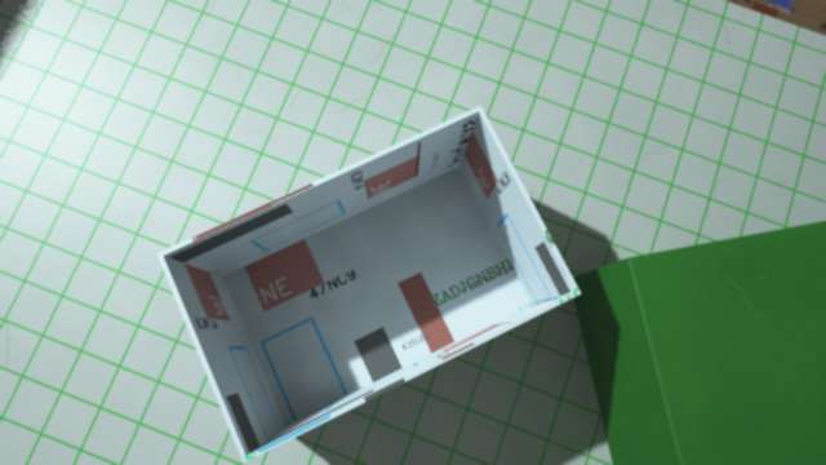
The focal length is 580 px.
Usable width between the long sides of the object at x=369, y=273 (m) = 0.089
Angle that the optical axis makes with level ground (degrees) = 79
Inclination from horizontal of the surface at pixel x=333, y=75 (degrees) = 0
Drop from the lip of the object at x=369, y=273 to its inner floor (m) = 0.083
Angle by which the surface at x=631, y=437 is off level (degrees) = 90
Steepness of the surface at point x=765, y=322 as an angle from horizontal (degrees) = 0
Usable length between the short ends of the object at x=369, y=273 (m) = 0.149
